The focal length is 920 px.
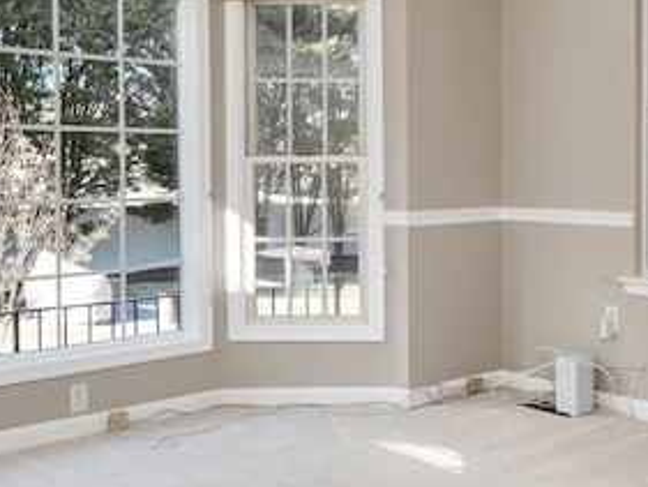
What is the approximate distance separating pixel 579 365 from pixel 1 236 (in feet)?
8.95

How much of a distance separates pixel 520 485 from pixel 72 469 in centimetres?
179

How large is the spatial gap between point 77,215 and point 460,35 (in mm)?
2106

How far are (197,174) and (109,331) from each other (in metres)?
0.86

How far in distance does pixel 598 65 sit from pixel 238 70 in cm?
183

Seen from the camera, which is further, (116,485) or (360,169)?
(360,169)

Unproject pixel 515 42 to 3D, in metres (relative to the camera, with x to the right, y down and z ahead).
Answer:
(1.04, -1.09, 4.85)

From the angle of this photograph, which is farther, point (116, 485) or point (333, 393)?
point (333, 393)

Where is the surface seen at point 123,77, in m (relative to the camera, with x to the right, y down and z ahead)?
(-0.95, -0.80, 4.51)

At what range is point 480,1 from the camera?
190 inches

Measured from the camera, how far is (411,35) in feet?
15.0

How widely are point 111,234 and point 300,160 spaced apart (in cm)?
98

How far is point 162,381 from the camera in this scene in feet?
15.2

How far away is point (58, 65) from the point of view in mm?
4328

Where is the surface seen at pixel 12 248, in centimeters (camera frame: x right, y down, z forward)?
(-136, 1, 430)

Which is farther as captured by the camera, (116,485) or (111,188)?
(111,188)

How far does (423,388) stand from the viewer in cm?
476

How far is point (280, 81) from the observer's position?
4740 mm

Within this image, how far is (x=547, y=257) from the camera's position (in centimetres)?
481

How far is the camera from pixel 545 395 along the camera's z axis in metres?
4.76

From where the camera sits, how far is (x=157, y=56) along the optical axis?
15.1 ft
